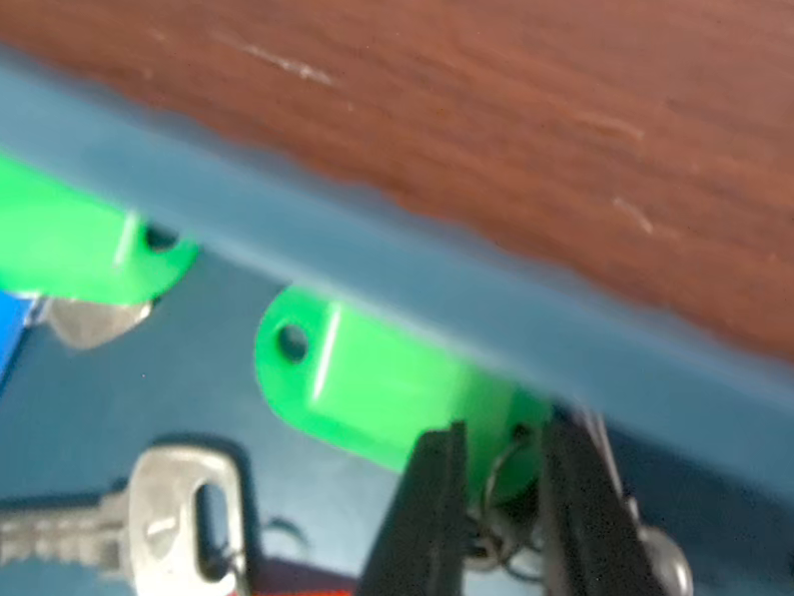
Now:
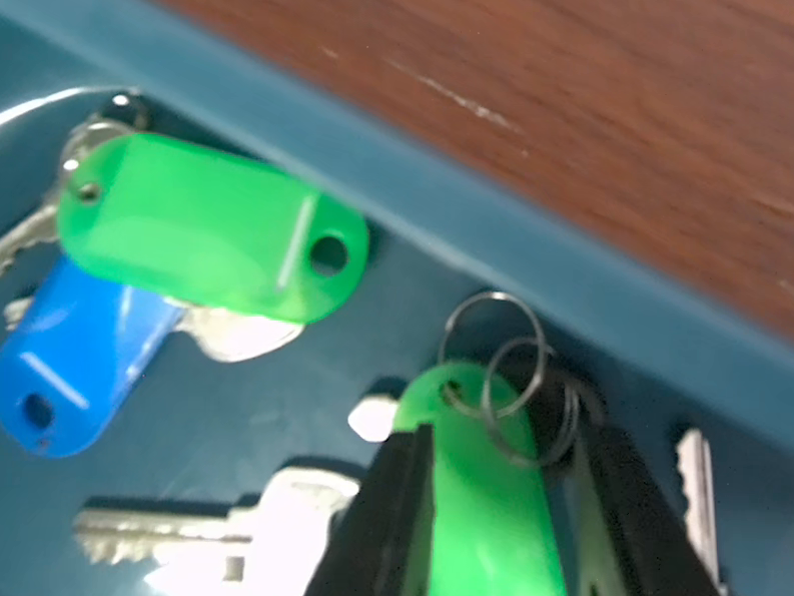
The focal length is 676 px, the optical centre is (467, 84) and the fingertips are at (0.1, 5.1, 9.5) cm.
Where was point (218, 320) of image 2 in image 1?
[70, 308]
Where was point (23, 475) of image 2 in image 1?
out of view
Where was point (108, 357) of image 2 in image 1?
out of view
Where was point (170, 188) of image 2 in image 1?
[2, 186]
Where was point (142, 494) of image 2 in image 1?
[21, 491]
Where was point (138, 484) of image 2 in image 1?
[16, 481]
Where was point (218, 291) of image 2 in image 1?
[56, 278]
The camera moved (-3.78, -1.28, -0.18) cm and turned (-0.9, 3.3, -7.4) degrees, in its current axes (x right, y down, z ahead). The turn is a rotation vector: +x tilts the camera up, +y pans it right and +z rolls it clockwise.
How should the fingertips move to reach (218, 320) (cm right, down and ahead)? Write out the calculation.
Same point in image 1: (70, 308)
Lens distortion: small
Corrected for the turn = (70, 308) rotated by (0.9, -3.3, 7.4) degrees = (-8, 247)
Parallax in x = -8 − 218 = -226 px
Pixels from centre = -8 − 467 = -475 px
Depth = (focal length × move right − pixels from centre × move ahead) / parallax = (676 × (-3.78) − (-475) × (-0.18)) / (-226) = (-2555.28 − 85.5) / (-226) = -2640.78 / (-226) = 11.7 cm
Right of the camera ≈ -4.3 cm
Down from the camera ≈ 3.8 cm
From the fingertips = (right, down, depth) − fingertips = (-4.3, 3.8, 11.7) − (0.1, 5.1, 9.5) = (-4.4, -1.3, 2.2) cm
Between the fingers? no
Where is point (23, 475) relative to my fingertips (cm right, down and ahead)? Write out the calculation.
Same point in image 1: out of view, so can't triangulate
Depth ≈ 12.1 cm
Right of the camera ≈ -8.0 cm
Down from the camera ≈ 6.5 cm
From the fingertips = (right, down, depth) − fingertips = (-8.0, 6.5, 12.1) − (0.1, 5.1, 9.5) = (-8.1, 1.4, 2.6) cm
Between the fingers? no
